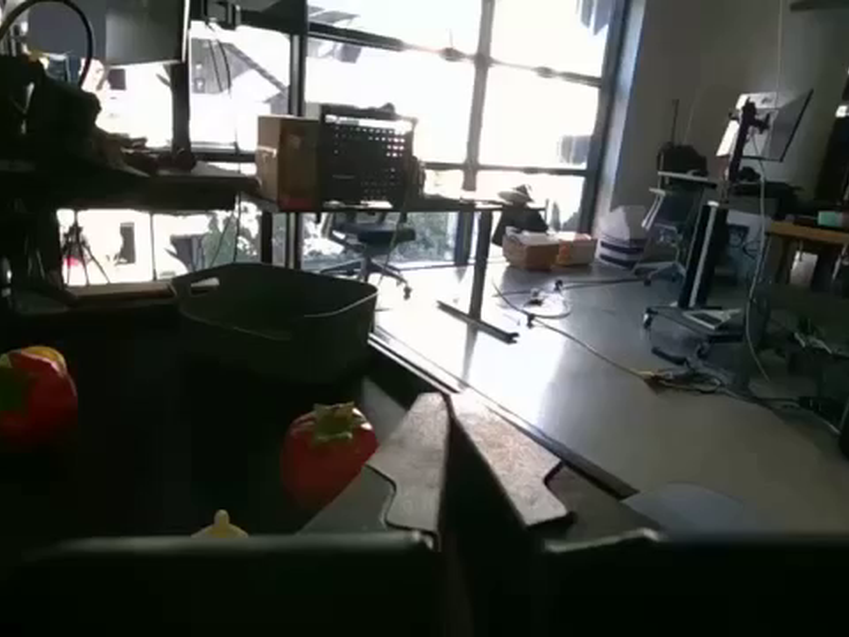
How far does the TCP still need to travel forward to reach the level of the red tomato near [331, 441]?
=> Around 21.3cm to go.
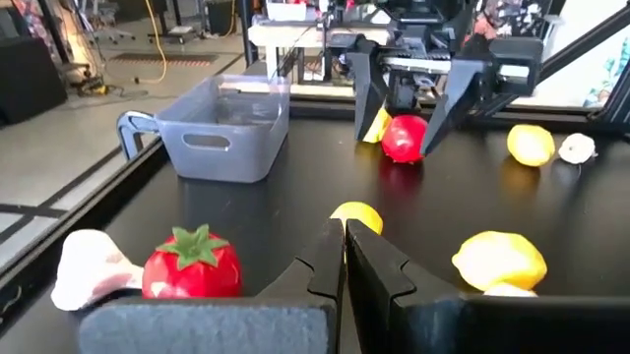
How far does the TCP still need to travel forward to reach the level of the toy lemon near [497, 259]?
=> Around 11.8cm to go.
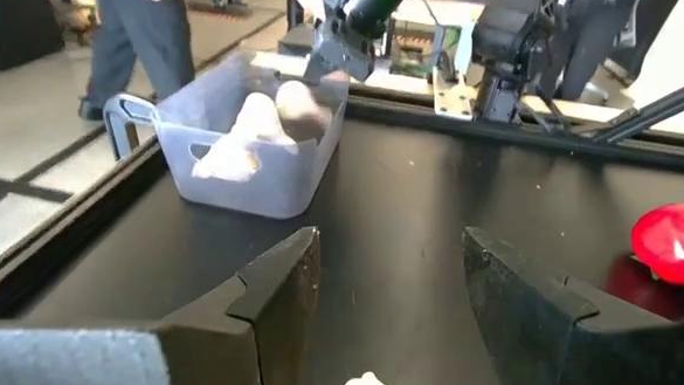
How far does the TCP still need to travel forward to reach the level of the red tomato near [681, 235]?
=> Around 16.2cm to go.
